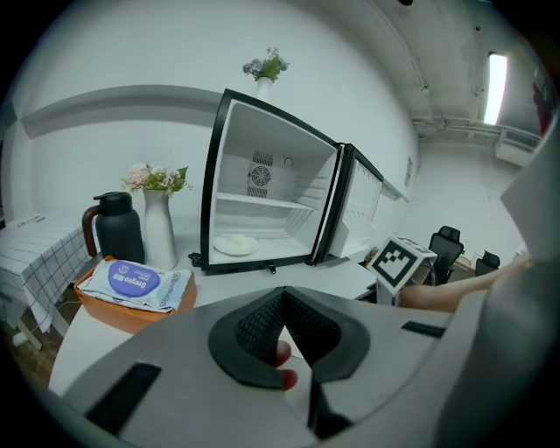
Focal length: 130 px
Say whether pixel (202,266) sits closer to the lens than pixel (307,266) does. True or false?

True

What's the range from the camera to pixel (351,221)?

The depth of pixel (351,221) is 55.8cm.

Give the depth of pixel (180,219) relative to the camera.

From the lens, pixel (180,219) is about 70.5cm away.

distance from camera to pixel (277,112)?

Relative to the camera, pixel (277,112) sits at a depth of 28.8cm.

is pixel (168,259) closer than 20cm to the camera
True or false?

False

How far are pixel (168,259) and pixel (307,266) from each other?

Between pixel (168,259) and pixel (307,266), the distance is 49.4cm.

